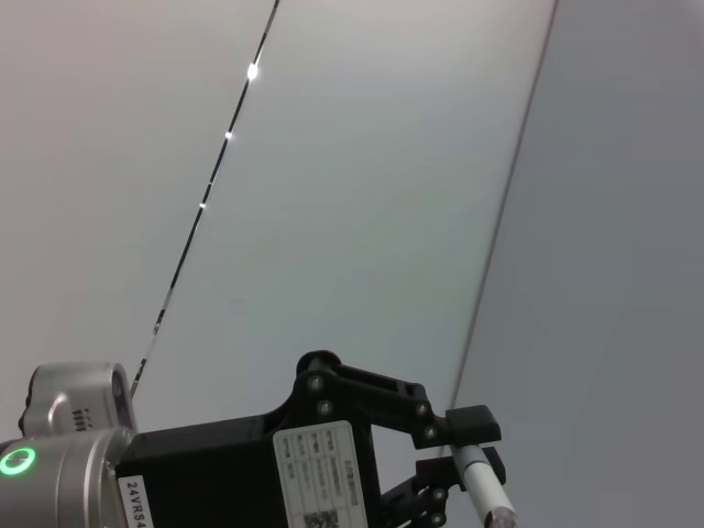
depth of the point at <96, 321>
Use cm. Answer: 64.9 cm
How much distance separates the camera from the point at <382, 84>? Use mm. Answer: 816 mm
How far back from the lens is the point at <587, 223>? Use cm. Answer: 71.0 cm
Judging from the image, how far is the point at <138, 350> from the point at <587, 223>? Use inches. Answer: 19.0 in
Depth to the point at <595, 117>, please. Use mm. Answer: 761 mm
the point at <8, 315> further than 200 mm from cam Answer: yes
